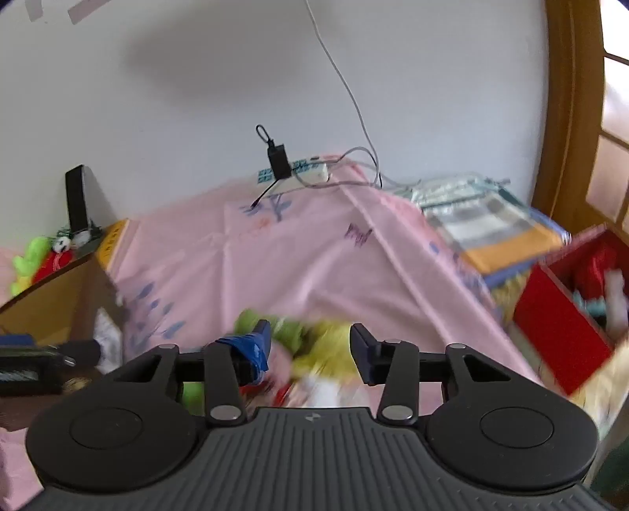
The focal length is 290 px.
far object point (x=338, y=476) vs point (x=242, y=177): Point (x=242, y=177)
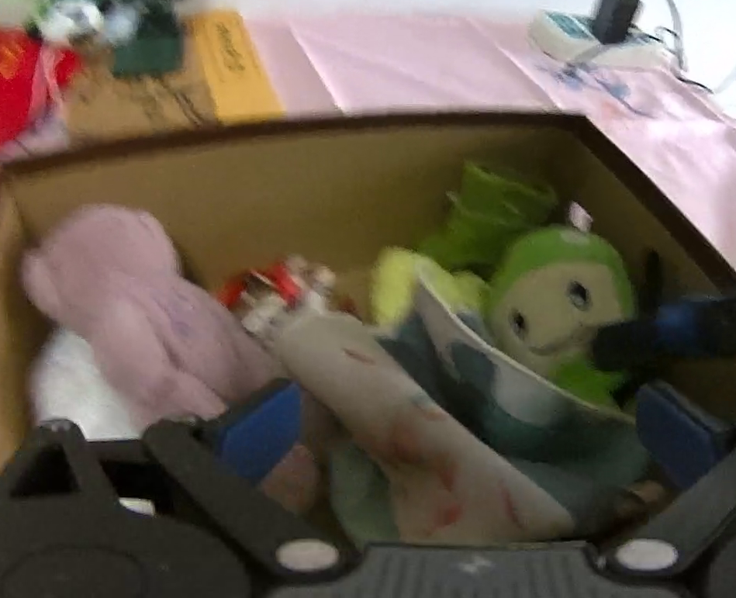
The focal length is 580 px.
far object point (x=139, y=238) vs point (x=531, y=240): Point (x=531, y=240)
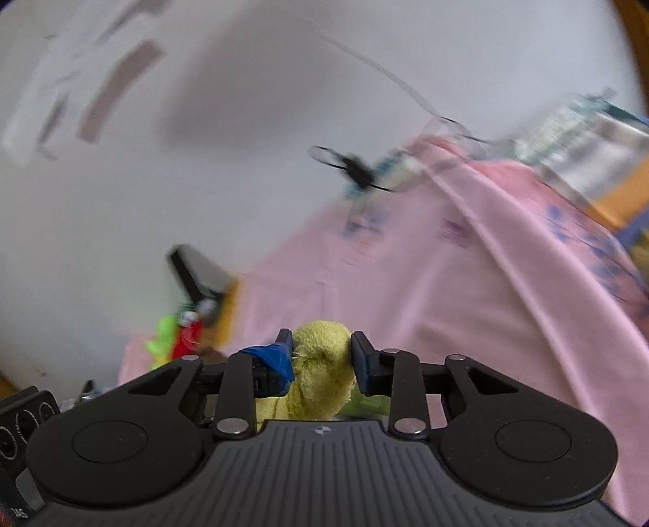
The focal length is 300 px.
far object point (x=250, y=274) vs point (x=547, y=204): Point (x=250, y=274)
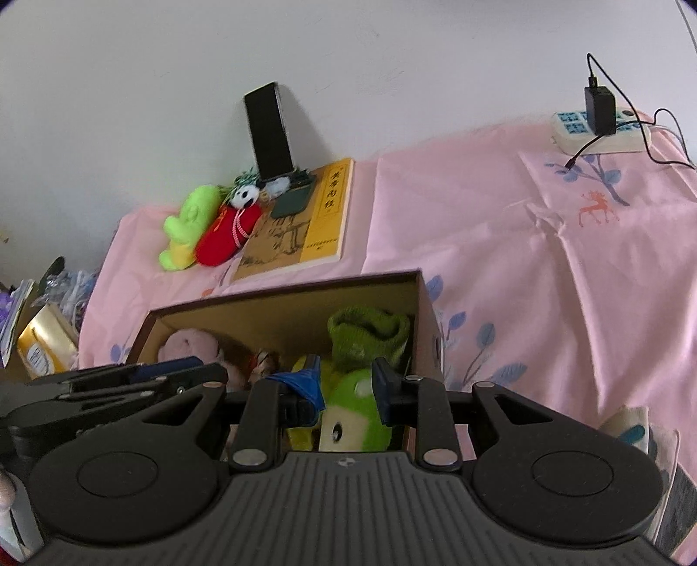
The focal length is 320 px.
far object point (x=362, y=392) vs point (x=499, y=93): Point (x=499, y=93)
